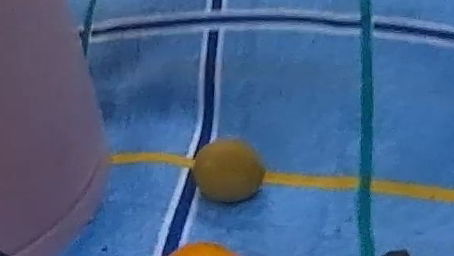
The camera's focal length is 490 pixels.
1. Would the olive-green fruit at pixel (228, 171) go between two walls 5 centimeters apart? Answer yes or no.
Yes
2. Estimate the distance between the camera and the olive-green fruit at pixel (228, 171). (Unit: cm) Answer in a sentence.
Relative to the camera, the olive-green fruit at pixel (228, 171) sits at a depth of 19.7 centimeters.
